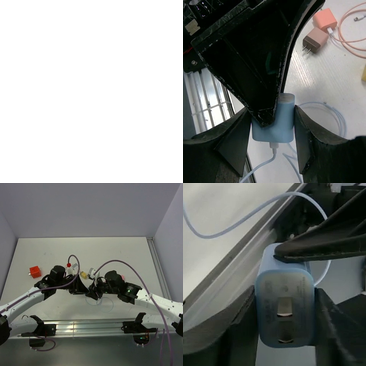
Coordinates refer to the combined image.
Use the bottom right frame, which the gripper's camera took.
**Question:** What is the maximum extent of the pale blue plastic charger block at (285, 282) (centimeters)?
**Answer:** Around 4.2 cm, longest side.

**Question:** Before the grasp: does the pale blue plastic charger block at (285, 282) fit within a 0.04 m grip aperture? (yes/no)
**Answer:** yes

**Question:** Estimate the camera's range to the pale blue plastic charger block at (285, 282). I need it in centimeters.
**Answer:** Estimated at 12.5 cm.

